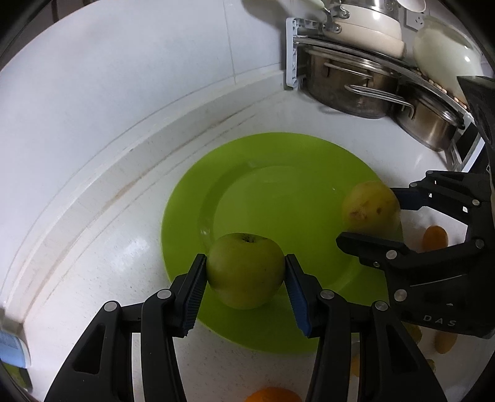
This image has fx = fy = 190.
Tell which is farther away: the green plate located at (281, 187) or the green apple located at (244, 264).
It would be the green plate.
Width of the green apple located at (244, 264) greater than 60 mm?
No
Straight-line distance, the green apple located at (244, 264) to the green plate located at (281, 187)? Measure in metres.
Looks like 0.110 m.
